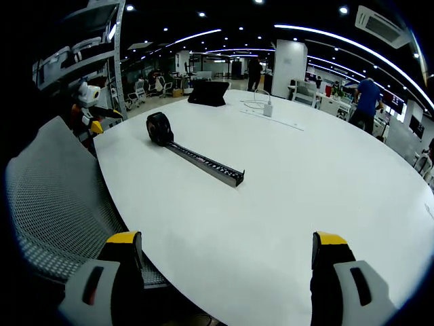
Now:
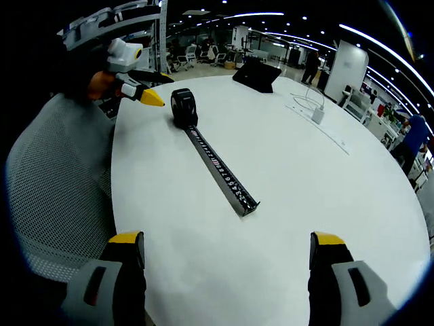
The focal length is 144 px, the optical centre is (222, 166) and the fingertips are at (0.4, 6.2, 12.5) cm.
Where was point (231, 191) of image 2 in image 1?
[220, 173]
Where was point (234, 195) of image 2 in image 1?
[224, 174]
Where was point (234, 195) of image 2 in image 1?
[223, 175]
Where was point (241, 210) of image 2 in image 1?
[232, 183]
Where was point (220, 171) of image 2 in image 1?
[206, 163]
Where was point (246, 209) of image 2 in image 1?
[237, 180]
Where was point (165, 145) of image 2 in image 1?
[152, 161]
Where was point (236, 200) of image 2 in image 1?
[225, 177]
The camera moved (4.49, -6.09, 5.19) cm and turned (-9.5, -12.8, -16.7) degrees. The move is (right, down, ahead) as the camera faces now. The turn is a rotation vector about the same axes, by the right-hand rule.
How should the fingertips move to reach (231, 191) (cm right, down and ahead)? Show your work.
Match in image 1: (220, 173)
Lens distortion: small
Corrected for the turn = (220, 173) rotated by (9.5, 12.8, 16.7) degrees = (254, 153)
Shift in y = 153 − 191 = -38 px
Pixels from centre = 153 − 166 = -13 px
Depth = (focal length × move down − pixels from centre × move ahead) ÷ shift = (144 × (-6.09) − (-13) × 5.19) ÷ (-38) = (-876.96 − (-67.47)) ÷ (-38) = -809.49 ÷ (-38) = 21.3 cm
Right of the camera = (x − centre x) × depth ÷ focal length = (231 − 222) × 21.3 ÷ 144 = 1.3 cm
Down from the camera = (y − centre y) × depth ÷ focal length = (191 − 166) × 21.3 ÷ 144 = 3.7 cm
From the fingertips = (right, down, depth) − fingertips = (1.3, 3.7, 21.3) − (0.4, 6.2, 12.5) = (0.9, -2.5, 8.8) cm
Between the fingers? no
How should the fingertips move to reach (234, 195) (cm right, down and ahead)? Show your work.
Match in image 1: (224, 174)
Lens distortion: small
Corrected for the turn = (224, 174) rotated by (9.5, 12.8, 16.7) degrees = (258, 155)
Shift in y = 155 − 195 = -40 px
Pixels from centre = 155 − 166 = -11 px
Depth = (focal length × move down − pixels from centre × move ahead) ÷ shift = (144 × (-6.09) − (-11) × 5.19) ÷ (-40) = (-876.96 − (-57.09)) ÷ (-40) = -819.87 ÷ (-40) = 20.5 cm
Right of the camera = (x − centre x) × depth ÷ focal length = (234 − 222) × 20.5 ÷ 144 = 1.7 cm
Down from the camera = (y − centre y) × depth ÷ focal length = (195 − 166) × 20.5 ÷ 144 = 4.1 cm
From the fingertips = (right, down, depth) − fingertips = (1.7, 4.1, 20.5) − (0.4, 6.2, 12.5) = (1.3, -2.1, 8.0) cm
Between the fingers? no
